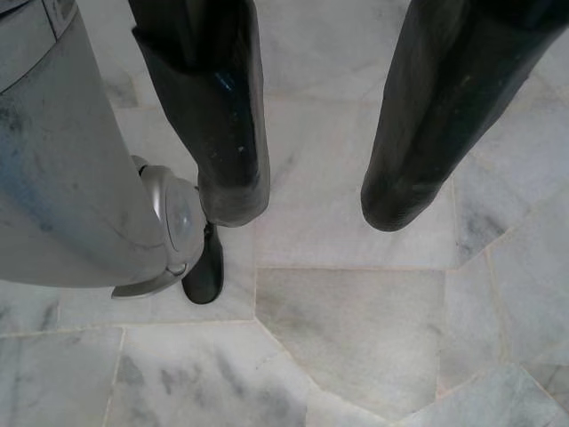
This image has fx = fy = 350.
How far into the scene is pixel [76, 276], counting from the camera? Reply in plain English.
Approximately 6.5 inches.

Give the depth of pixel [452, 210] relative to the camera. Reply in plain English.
25.0 inches, roughly.

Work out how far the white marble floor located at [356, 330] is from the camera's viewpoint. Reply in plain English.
Looks like 23.3 inches.

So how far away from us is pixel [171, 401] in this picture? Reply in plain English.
21.8 inches from the camera.

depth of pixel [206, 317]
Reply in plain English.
Maybe 22.6 inches.

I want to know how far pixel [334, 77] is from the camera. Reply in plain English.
The camera is 25.5 inches from pixel [334, 77].

